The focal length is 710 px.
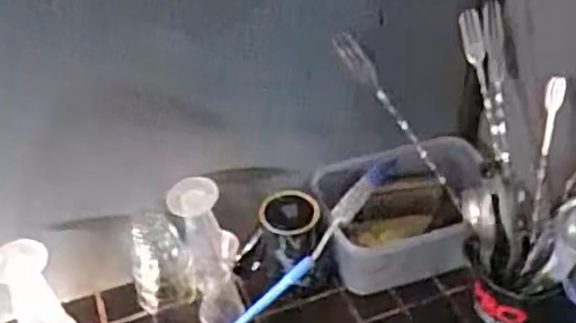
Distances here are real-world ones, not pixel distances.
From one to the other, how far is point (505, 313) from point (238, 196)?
0.992 ft

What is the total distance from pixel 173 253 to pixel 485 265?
0.311 m

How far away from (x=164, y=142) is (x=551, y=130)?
375mm

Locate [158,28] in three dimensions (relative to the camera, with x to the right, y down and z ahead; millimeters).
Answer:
(-104, -107, 571)

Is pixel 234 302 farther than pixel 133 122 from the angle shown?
Yes

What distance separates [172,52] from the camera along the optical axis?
602 mm

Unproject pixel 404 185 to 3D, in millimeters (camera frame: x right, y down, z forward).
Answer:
(137, 28, 839)

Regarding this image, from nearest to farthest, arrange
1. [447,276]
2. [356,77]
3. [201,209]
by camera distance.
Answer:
[356,77] < [201,209] < [447,276]

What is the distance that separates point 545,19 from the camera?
0.771 m

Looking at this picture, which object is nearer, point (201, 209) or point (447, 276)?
point (201, 209)

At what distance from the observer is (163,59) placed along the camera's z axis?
2.012ft

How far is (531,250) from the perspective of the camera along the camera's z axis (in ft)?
2.239

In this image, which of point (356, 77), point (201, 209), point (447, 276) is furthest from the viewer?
point (447, 276)

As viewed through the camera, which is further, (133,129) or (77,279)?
(77,279)

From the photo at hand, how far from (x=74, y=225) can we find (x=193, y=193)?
0.126m

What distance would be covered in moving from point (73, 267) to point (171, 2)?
14.21 inches

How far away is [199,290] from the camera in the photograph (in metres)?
0.783

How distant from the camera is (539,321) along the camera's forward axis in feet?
2.243

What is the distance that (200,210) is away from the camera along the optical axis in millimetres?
721

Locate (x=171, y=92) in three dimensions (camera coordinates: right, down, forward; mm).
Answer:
(-108, -63, 656)

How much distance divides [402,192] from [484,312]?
187mm

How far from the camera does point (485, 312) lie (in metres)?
0.707

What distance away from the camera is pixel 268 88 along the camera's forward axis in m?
0.627
